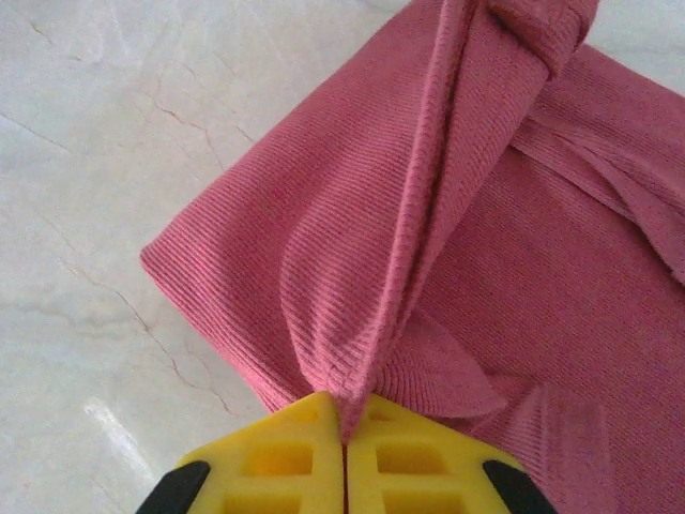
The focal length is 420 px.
Any idea how far point (188, 233) is from point (564, 316) (cm)? 14.8
How much farther off is point (317, 300) than point (203, 496) (cm)? 5.2
point (564, 316) or point (188, 233) nearer to camera point (188, 233)
